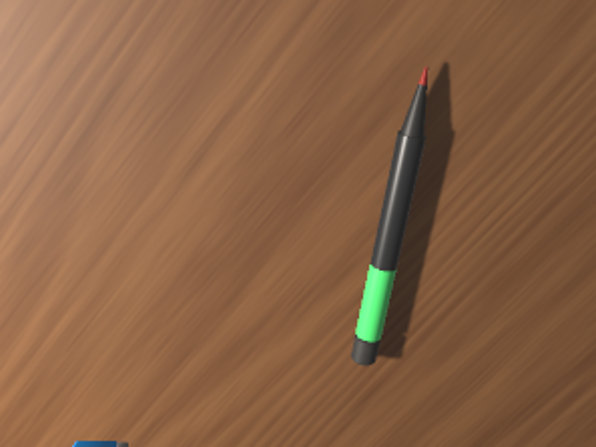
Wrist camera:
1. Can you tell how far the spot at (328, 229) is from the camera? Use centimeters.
26.8
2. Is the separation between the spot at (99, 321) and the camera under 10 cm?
nope
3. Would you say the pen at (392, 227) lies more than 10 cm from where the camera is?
yep
